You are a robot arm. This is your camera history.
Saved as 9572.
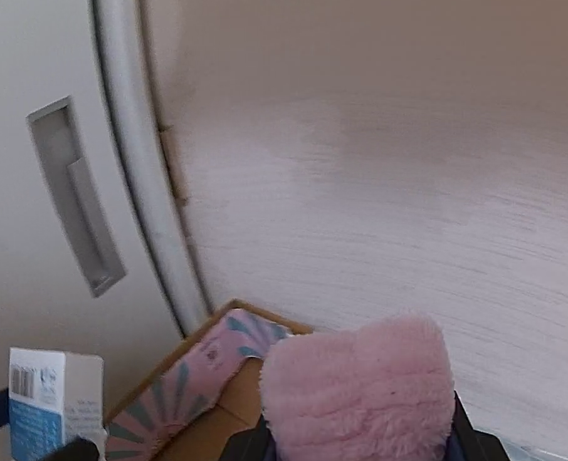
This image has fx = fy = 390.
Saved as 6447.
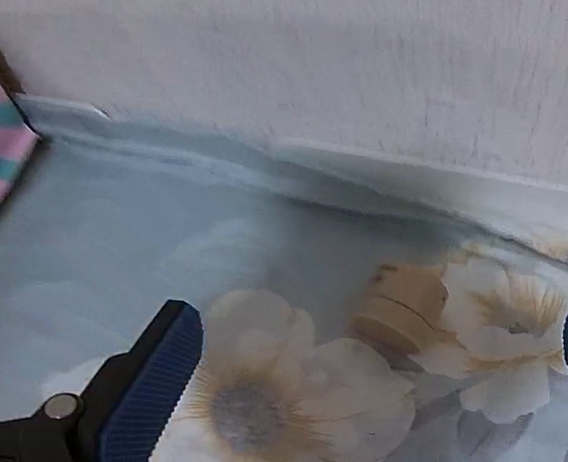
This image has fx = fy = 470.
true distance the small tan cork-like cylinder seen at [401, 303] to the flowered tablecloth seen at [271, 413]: 0.08 metres
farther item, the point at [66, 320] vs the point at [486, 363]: The point at [66, 320]
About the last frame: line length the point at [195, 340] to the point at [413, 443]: 0.12 metres
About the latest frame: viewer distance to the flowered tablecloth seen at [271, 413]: 0.21 metres
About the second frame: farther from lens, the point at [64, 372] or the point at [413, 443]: The point at [64, 372]
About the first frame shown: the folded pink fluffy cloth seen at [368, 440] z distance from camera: 0.08 metres
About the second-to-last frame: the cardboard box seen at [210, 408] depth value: 0.41 metres
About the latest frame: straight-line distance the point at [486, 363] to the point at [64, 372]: 0.22 metres
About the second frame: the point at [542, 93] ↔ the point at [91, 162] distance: 0.28 metres
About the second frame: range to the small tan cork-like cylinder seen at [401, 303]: 0.20 metres
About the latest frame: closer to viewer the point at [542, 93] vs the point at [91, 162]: The point at [542, 93]
